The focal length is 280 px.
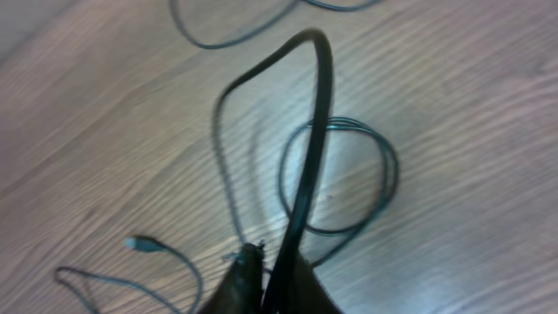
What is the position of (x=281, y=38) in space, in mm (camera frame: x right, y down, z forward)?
(5, -133, 321)

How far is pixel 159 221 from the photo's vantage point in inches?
13.70

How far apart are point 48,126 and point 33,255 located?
0.179 m

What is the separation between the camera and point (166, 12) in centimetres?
35.0

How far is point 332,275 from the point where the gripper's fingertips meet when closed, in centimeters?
23.9

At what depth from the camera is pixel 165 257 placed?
1.135 feet

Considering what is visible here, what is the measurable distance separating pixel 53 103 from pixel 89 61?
0.078 meters

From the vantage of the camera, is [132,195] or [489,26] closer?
[489,26]

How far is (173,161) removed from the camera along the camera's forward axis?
1.133 ft

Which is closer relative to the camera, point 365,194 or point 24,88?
point 365,194

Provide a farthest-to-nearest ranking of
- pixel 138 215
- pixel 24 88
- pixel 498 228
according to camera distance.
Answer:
pixel 24 88 > pixel 138 215 > pixel 498 228

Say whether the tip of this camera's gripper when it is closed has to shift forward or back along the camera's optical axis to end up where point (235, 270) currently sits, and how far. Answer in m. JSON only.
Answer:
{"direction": "back", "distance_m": 0.023}

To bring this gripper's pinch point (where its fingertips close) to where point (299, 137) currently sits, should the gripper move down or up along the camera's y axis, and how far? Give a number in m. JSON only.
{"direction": "up", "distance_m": 0.055}

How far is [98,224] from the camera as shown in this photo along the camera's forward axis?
365 millimetres

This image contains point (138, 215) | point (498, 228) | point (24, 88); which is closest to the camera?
point (498, 228)

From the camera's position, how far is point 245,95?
32.8 centimetres

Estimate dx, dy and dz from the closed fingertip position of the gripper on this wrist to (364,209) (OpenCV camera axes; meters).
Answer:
(0.093, 0.023, 0.205)

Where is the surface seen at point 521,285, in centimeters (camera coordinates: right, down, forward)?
(23.6, 12.5, 27.0)

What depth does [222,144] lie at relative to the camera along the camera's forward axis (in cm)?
33.3

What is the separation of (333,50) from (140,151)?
26.2 centimetres

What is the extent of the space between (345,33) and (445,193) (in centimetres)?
19.7

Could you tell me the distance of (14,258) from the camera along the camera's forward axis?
15.43 inches

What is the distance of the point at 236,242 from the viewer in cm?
32.8

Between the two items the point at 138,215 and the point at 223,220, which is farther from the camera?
the point at 138,215

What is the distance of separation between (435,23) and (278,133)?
0.199 metres

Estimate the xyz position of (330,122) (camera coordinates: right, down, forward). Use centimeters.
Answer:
(5.9, -3.6, 30.8)

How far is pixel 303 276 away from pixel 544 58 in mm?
342
